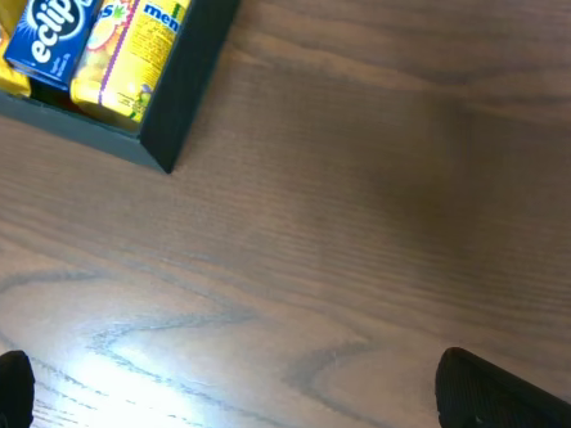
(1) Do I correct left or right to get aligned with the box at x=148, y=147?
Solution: left
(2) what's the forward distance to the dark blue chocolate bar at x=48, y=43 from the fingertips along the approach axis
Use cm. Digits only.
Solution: 17.9
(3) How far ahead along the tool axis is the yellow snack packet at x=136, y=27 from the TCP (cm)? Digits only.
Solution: 18.3
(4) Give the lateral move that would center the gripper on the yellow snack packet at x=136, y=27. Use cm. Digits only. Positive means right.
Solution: -5.2
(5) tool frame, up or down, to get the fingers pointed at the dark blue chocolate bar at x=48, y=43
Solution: up
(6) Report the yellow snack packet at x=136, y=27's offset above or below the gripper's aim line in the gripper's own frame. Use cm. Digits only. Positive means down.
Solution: -7.7
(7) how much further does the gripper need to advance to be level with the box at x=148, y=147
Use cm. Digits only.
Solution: 16.4
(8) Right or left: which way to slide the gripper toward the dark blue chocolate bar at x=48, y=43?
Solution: left
